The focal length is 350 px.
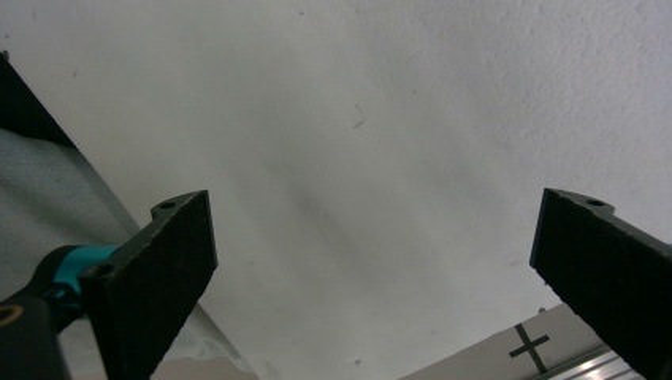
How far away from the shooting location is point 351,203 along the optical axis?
0.128 m

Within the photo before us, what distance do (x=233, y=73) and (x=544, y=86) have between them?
10.5cm

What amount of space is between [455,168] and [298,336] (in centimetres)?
9.4

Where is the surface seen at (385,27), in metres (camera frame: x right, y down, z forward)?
(0.016, -0.053, 0.112)

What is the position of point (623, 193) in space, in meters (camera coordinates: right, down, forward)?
(0.102, 0.002, 0.121)

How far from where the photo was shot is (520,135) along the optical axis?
0.118 meters

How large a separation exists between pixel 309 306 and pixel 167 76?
0.334ft

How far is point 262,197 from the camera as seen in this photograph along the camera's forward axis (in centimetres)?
13.0

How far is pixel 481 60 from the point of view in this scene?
113 millimetres

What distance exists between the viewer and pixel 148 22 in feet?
0.376

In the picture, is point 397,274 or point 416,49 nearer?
point 416,49

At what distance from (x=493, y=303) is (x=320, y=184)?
81 mm

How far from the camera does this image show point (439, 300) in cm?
13.4

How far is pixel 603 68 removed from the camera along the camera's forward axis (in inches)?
4.43

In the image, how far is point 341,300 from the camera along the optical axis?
0.455 ft

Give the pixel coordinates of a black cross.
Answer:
(530, 347)

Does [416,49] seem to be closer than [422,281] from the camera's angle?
Yes
